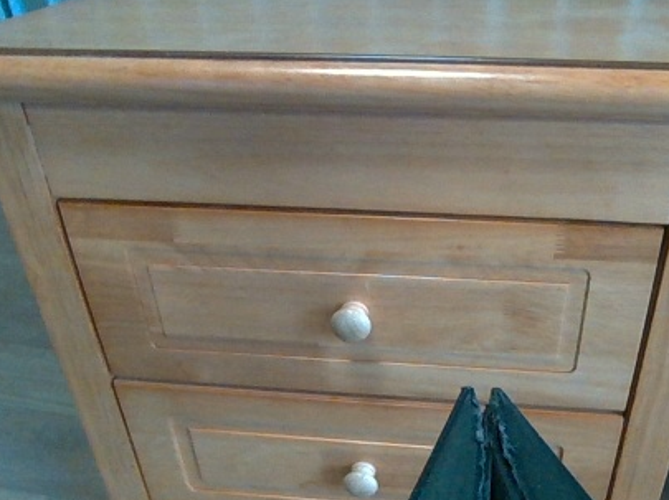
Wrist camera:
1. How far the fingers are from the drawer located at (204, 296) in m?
0.363
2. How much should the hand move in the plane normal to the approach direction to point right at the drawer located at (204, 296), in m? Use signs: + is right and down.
(-0.146, 0.170)
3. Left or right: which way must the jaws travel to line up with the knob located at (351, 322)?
left
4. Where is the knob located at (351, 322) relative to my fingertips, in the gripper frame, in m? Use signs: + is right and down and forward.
(-0.047, 0.171, 0.257)
